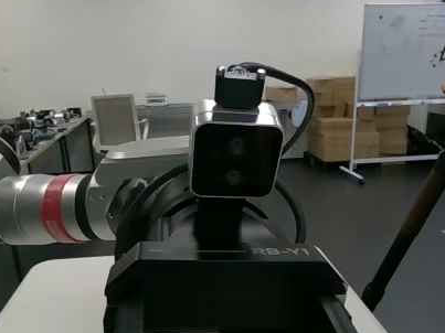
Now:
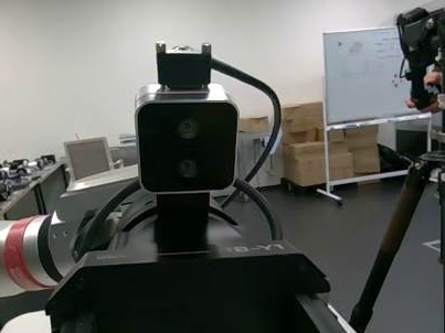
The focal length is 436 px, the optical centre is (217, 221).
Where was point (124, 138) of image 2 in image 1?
[150, 97]
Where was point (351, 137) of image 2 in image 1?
[381, 116]
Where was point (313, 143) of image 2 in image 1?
[341, 119]
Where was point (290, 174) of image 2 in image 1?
[314, 148]
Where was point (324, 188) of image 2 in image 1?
[347, 165]
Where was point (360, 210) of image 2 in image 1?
[382, 191]
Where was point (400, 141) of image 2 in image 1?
[431, 124]
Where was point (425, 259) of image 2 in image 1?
[443, 246]
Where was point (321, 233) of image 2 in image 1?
[340, 210]
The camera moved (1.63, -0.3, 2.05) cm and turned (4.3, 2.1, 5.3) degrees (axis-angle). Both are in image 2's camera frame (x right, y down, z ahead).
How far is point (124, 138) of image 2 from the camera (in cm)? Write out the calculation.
Same point in image 1: (150, 97)
Lens distortion: small
With the camera's turn undone = (150, 97) rotated by (-4.3, -2.1, -5.3) degrees = (125, 138)
Disparity in x = 125 - 124 = 1 px, too small to triangulate
Depth by eye ≈ 480.5 cm
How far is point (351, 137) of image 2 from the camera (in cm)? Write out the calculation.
Same point in image 1: (381, 116)
Lens distortion: small
With the camera's turn undone = (381, 116) rotated by (-4.3, -2.1, -5.3) degrees = (352, 138)
Disparity in x = 352 - 351 = 1 px, too small to triangulate
Depth by eye ≈ 484.4 cm
